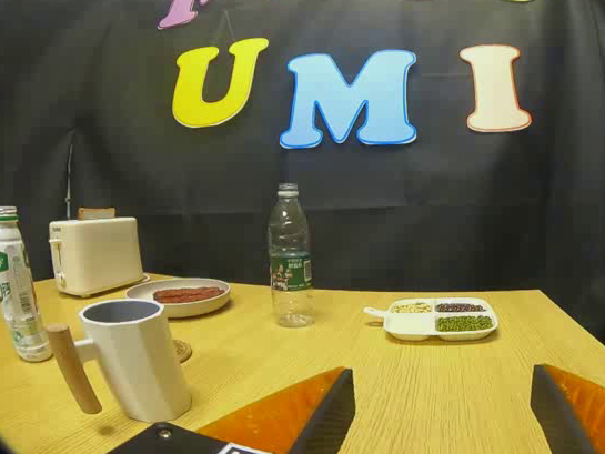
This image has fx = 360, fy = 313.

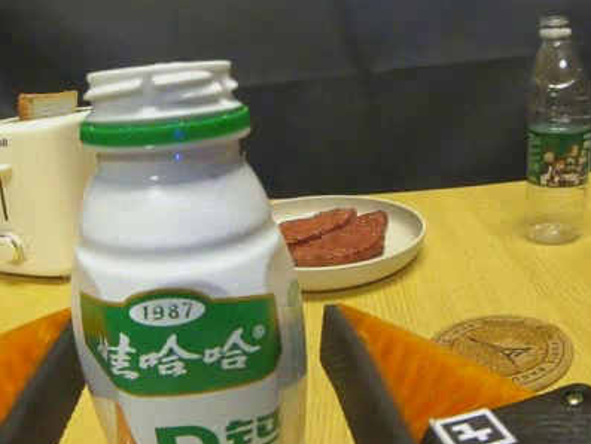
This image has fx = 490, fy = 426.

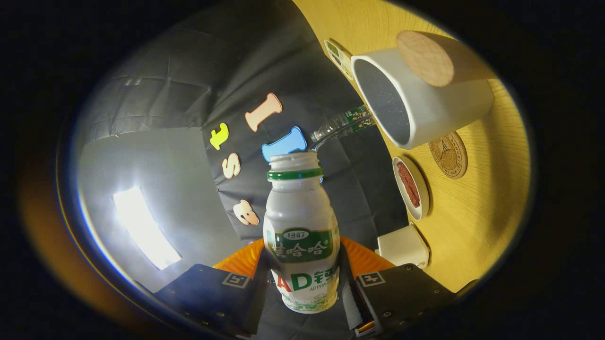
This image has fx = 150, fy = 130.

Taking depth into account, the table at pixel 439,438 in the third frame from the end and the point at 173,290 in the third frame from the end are 61.6 centimeters apart.
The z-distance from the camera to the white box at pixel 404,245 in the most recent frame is 31.6 centimeters.
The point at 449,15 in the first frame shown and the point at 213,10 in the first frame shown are 78.7 centimeters apart.
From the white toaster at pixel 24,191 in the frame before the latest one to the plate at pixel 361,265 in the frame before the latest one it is 26.1 centimeters.
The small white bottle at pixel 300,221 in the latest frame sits 9.2 centimeters from the camera.
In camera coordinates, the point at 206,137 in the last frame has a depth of 113.7 centimeters.
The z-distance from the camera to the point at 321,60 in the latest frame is 63.7 centimeters.
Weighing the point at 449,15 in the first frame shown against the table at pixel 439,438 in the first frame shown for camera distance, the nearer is the table at pixel 439,438 in the first frame shown.
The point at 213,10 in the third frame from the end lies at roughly 103.0 centimeters from the camera.
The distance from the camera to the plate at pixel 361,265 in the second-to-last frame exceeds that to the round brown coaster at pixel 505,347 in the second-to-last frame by 8.2 centimeters.
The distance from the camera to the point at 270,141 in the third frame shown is 88.6 centimeters.
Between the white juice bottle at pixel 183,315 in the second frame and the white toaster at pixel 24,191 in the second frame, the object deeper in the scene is the white toaster.
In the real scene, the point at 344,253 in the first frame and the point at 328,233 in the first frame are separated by 6.7 centimeters, point to point.
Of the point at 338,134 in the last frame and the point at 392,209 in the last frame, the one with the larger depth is the point at 392,209 in the last frame.
